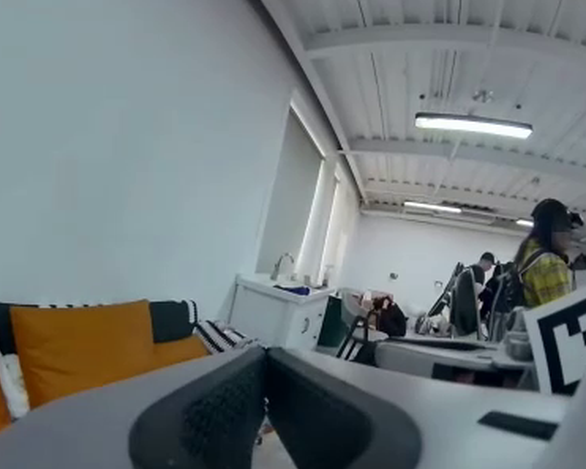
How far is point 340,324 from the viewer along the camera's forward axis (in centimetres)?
279.6

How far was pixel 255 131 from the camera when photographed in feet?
5.38

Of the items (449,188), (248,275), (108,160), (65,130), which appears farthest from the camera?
(449,188)

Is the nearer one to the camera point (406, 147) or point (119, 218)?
point (119, 218)

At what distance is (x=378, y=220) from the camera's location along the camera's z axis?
5.61 m

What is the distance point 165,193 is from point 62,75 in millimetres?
665

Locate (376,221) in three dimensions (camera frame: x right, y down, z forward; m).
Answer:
(1.990, -0.298, 5.611)

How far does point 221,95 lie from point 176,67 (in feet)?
1.17

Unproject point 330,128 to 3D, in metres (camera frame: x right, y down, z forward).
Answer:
(0.558, -1.492, 3.235)

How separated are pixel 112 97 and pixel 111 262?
0.69 metres

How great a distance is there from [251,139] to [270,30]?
101.3cm

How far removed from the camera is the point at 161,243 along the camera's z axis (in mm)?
1054

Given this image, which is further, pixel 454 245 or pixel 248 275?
pixel 454 245

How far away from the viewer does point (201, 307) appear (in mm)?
1372

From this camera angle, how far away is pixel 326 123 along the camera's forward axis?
9.937ft

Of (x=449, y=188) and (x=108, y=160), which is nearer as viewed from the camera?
(x=108, y=160)

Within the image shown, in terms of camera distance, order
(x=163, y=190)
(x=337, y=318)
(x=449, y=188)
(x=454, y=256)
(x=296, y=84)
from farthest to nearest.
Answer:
(x=454, y=256) > (x=449, y=188) > (x=337, y=318) > (x=296, y=84) > (x=163, y=190)

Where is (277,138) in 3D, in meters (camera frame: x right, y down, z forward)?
(-0.122, -0.820, 1.944)

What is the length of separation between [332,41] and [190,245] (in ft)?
6.33

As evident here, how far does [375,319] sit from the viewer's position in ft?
11.04

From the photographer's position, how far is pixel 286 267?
221.4 cm

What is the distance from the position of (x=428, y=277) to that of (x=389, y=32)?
4.90 meters

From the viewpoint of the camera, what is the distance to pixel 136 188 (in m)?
0.89
